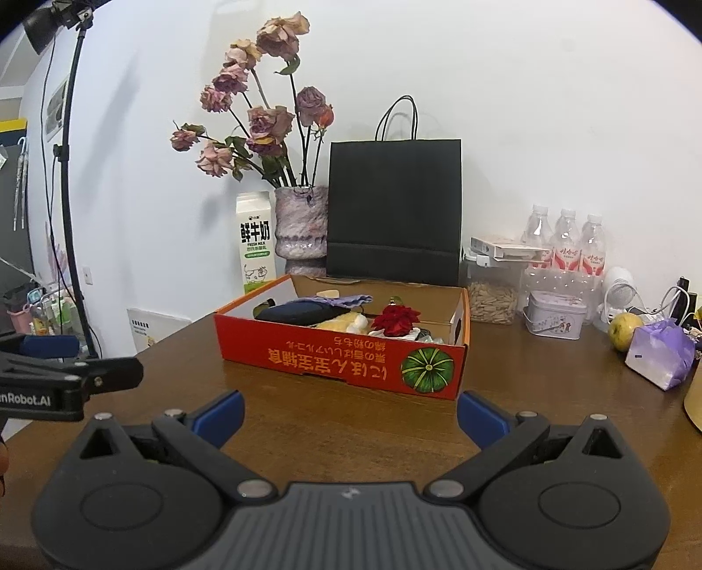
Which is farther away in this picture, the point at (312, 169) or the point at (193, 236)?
The point at (193, 236)
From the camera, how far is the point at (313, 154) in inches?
26.7 inches
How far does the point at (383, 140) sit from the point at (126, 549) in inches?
28.5 inches
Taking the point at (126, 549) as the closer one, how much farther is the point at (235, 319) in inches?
14.8 inches
